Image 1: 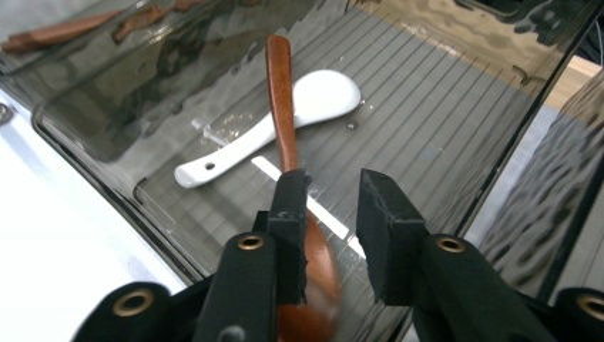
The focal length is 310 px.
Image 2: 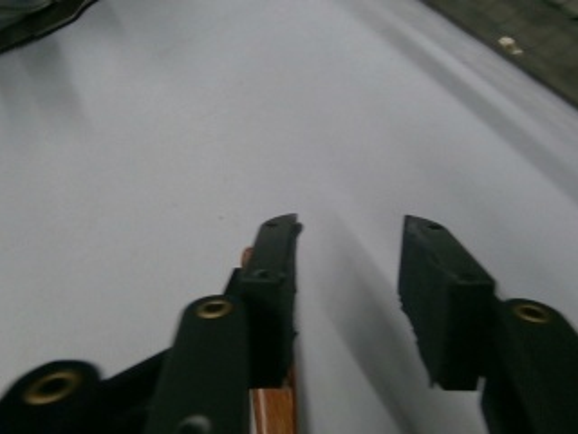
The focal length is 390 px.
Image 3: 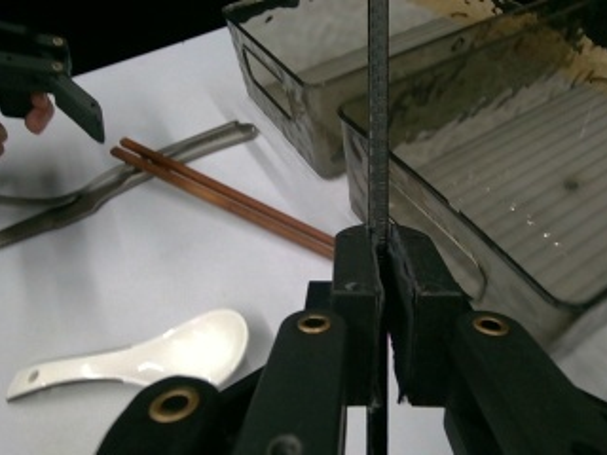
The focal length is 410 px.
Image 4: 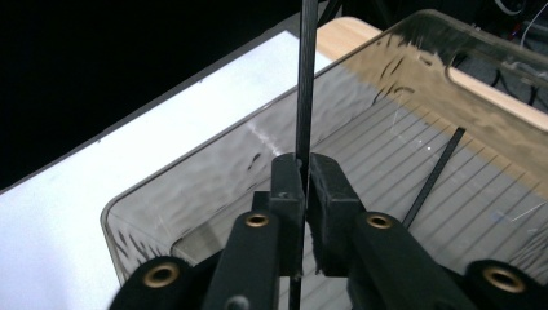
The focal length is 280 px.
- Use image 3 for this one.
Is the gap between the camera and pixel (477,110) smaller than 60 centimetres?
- Yes.
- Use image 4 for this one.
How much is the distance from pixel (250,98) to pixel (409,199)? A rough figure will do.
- Roughly 18 centimetres in a straight line.
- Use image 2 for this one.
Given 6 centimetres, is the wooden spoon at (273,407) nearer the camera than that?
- No.
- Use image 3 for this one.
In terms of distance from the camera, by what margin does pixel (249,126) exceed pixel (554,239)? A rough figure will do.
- Looks like 12 centimetres.
